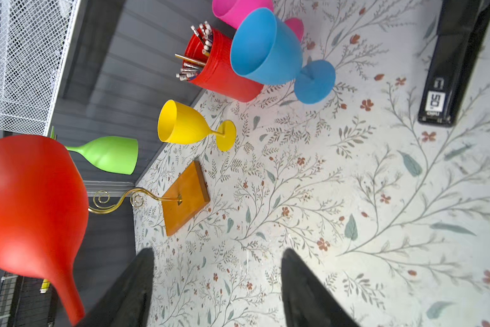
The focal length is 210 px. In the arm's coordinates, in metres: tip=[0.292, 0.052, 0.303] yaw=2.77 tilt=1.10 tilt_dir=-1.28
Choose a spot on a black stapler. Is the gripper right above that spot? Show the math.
Black stapler: pixel (455, 50)
Where the gripper would land: (391, 227)
Offset right in the image ≈ 0.099 m
Offset up in the image ≈ 0.164 m
Image right, in the arm's axes = (cos(yaw), sin(yaw)) = (cos(2.77), sin(2.77)) = (-0.932, 0.363)
Image up, in the arm's axes = (-sin(yaw), cos(yaw)) = (-0.363, -0.932)
Move = offset right · image right + offset up · image up = 0.099 · (-0.932, 0.363) + 0.164 · (-0.363, -0.932) = (-0.152, -0.117) m
Goal = tip + move = (0.292, 0.052) + (-0.152, -0.117) = (0.140, -0.065) m
Length of the move = √((-0.152)² + (-0.117)²) = 0.192 m
Lined up (within 0.02 m)? 0.192 ≥ 0.02, so no
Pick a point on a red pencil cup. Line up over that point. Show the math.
Red pencil cup: pixel (220, 73)
Where the gripper would land: (391, 227)
Offset right in the image ≈ -0.182 m
Offset up in the image ≈ 0.254 m
Image right, in the arm's axes = (cos(yaw), sin(yaw)) = (cos(2.77), sin(2.77)) = (-0.932, 0.363)
Image up, in the arm's axes = (-sin(yaw), cos(yaw)) = (-0.363, -0.932)
Move = offset right · image right + offset up · image up = -0.182 · (-0.932, 0.363) + 0.254 · (-0.363, -0.932) = (0.077, -0.303) m
Goal = tip + move = (0.292, 0.052) + (0.077, -0.303) = (0.369, -0.251) m
Length of the move = √(0.077² + (-0.303)²) = 0.313 m
Lined up to begin with (within 0.02 m)? 0.313 ≥ 0.02, so no
